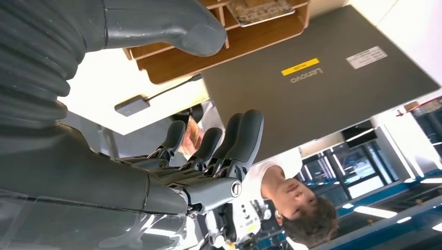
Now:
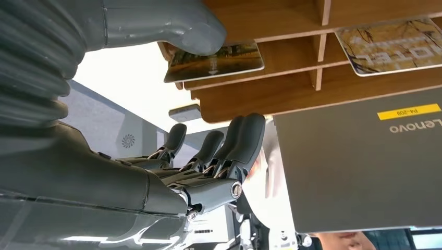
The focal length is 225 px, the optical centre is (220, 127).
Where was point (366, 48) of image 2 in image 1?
[245, 11]
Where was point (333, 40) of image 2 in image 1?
[229, 11]
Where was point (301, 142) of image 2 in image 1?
[232, 102]
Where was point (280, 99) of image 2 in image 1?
[205, 57]
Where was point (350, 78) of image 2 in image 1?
[247, 37]
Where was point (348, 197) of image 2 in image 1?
[272, 132]
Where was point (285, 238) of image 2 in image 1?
[247, 216]
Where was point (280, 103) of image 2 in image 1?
[205, 60]
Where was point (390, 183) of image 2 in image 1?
[297, 116]
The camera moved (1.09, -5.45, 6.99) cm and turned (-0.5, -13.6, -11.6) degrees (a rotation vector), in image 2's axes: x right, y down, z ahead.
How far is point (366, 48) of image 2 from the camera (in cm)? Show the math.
Match in image 1: (245, 11)
Lens distortion: small
Without the rotation = (245, 11) rotated by (0.5, 13.6, 11.6) degrees = (327, 14)
Disparity in x = 327 − 366 = -39 px
Pixels from centre = 327 − 220 = 107 px
Depth = (focal length × move right − pixels from centre × move ahead) / disparity = (225 × 1.09 − 107 × 6.99) / (-39) = (245.25 − 747.93) / (-39) = -502.68 / (-39) = 12.9 cm
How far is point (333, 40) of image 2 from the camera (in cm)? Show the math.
Match in image 1: (229, 11)
Lens distortion: small
Without the rotation = (229, 11) rotated by (0.5, 13.6, 11.6) degrees = (309, 12)
Disparity in y = 12 − 40 = -28 px
Pixels from centre = 12 − 127 = -115 px
Depth = (focal length × move down − pixels from centre × move ahead) / disparity = (225 × (-5.45) − (-115) × 6.99) / (-28) = (-1226.25 − (-803.85)) / (-28) = -422.4 / (-28) = 15.1 cm
